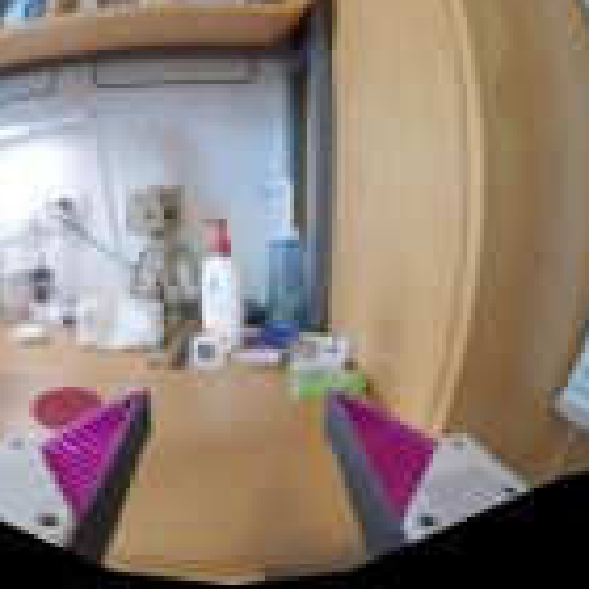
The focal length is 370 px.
Given the wooden desk near (x=225, y=435) and the red cap near (x=220, y=241), the farther one from the lens is the red cap.
Point (x=410, y=27) lies at roughly 28.6 cm from the camera.
Point (x=56, y=271) appears at a camera distance of 68.6 cm.
Given point (x=115, y=241) and point (x=498, y=149), the farther one from the lens is point (x=115, y=241).
Measured from the camera, point (x=107, y=2) is 52.7 cm away.
The Euclidean distance from point (x=107, y=2) to the red cap near (x=220, y=241) measures 62.0 cm.
The wooden desk near (x=225, y=435) and point (x=410, y=27) are 46.4 cm apart.
